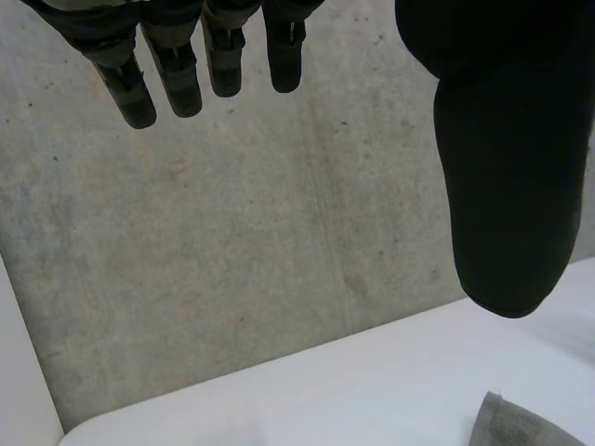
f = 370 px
Of the towel near (522, 426) and pixel (105, 317), the one with the larger depth is pixel (105, 317).
